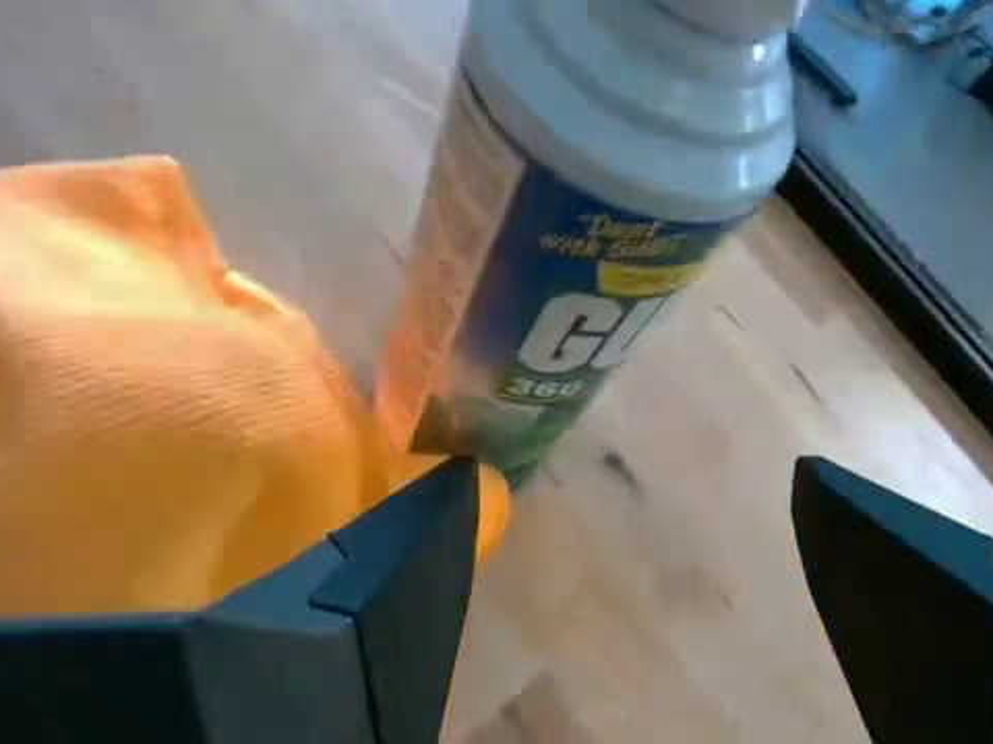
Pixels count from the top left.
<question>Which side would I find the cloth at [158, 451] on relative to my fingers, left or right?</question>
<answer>Left.</answer>
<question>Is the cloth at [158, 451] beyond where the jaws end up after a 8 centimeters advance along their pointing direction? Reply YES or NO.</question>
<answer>NO.</answer>
